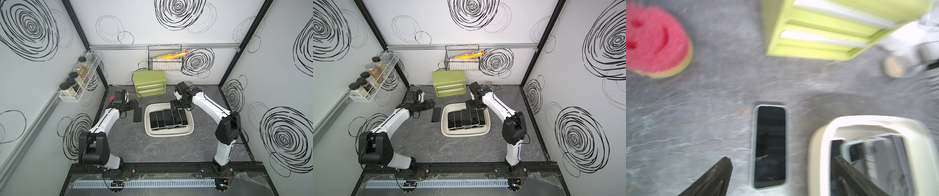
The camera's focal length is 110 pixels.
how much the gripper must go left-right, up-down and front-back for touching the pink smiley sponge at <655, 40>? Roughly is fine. left by 0.20 meters, up by 0.09 meters, forward by 0.13 meters
